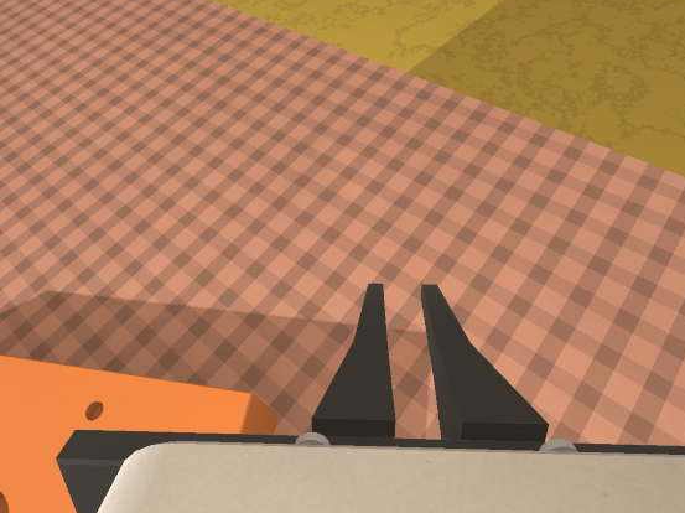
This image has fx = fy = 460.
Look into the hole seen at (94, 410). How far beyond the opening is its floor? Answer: 0.5 cm
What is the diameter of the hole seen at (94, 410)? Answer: 0.6 cm
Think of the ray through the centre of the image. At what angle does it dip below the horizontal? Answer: 58°
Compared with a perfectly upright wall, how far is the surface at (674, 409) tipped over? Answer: 90°
